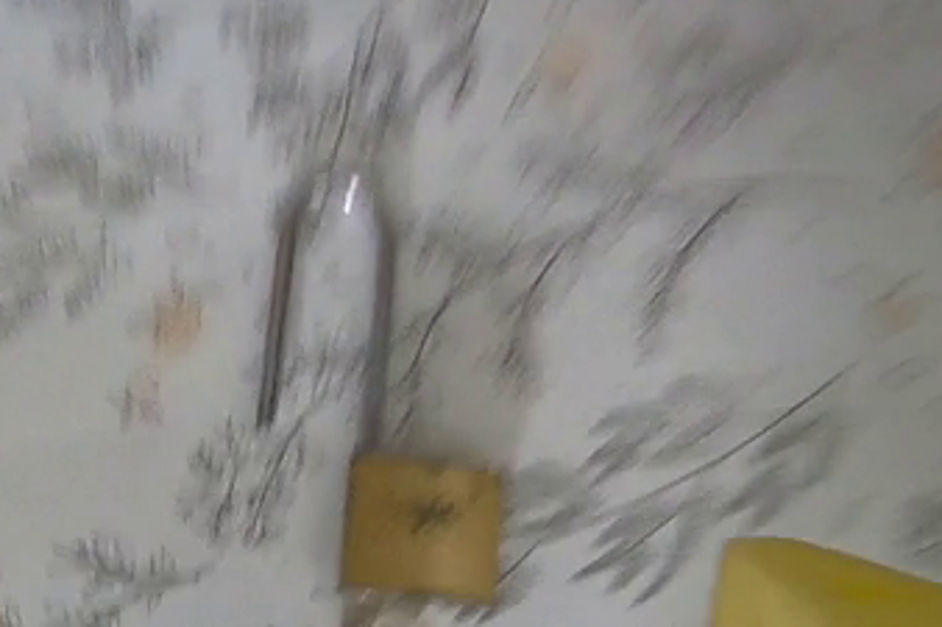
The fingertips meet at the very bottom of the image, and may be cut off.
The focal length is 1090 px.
**Question:** For alignment with the brass padlock at pixel (422,516), is a left correction of the hand required? (yes/no)
**Answer:** no

**Question:** Measured only along the gripper's pointing direction, how far away from the fingertips is the brass padlock at pixel (422,516)? No need to be exact.
**Answer:** Approx. 4 inches.

